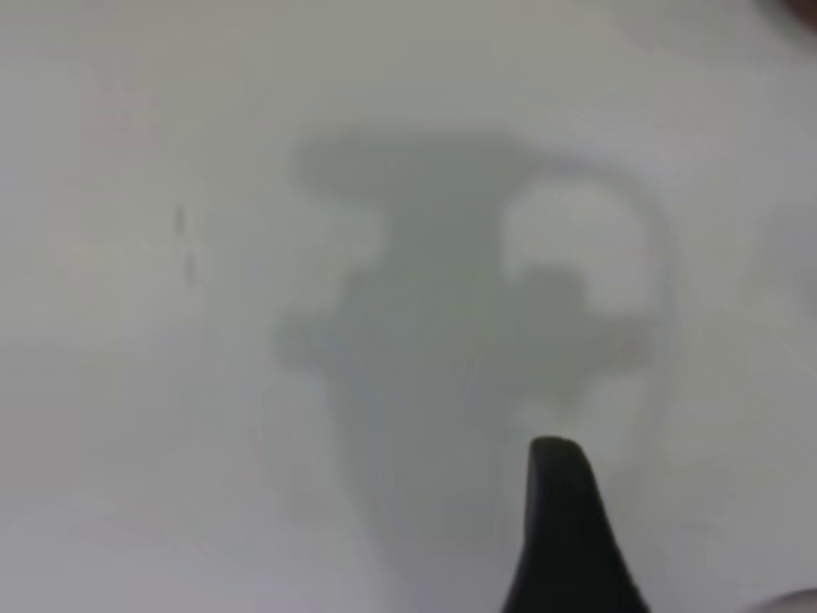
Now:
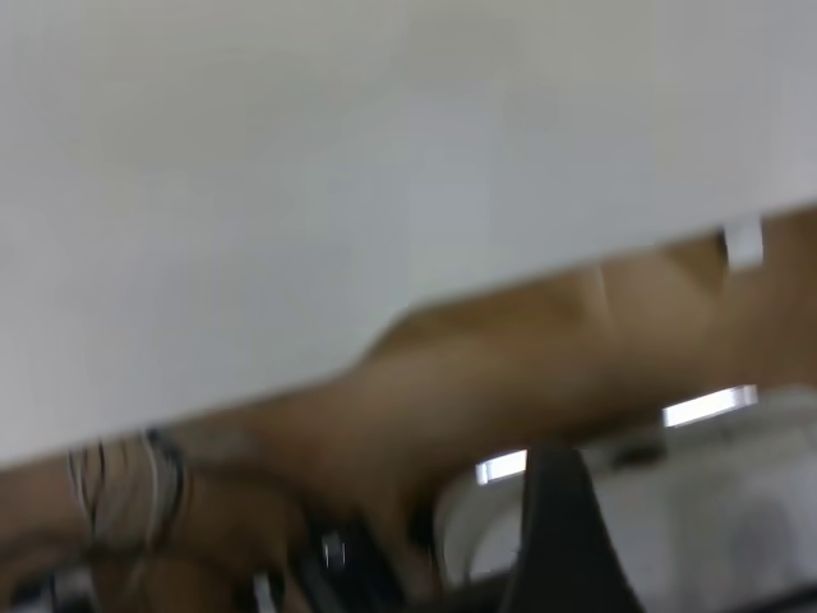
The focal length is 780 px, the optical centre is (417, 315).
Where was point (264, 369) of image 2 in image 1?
out of view
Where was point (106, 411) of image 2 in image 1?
out of view
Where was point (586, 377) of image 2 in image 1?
out of view
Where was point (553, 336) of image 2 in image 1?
out of view
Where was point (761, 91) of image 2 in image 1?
out of view
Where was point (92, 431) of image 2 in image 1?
out of view
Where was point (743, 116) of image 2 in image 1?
out of view
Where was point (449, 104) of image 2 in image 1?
out of view
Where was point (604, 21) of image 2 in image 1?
out of view
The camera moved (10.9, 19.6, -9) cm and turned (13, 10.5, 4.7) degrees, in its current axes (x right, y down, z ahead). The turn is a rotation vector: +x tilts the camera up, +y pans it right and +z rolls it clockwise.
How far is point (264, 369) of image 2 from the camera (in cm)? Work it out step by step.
In image 1: out of view, so can't triangulate
Depth by eye ≈ 42.4 cm
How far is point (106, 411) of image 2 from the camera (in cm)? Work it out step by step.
In image 1: out of view, so can't triangulate
Depth by eye ≈ 41.4 cm
